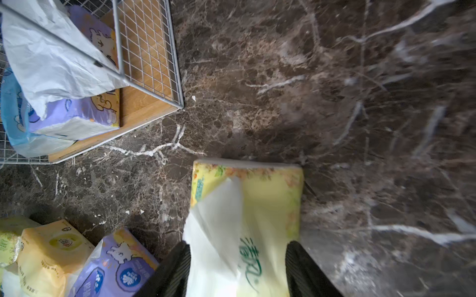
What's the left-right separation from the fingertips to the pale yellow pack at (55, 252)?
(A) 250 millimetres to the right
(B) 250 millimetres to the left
(B) 250 millimetres to the left
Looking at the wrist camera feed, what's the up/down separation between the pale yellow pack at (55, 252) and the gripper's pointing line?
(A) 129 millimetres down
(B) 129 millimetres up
(A) 129 millimetres down
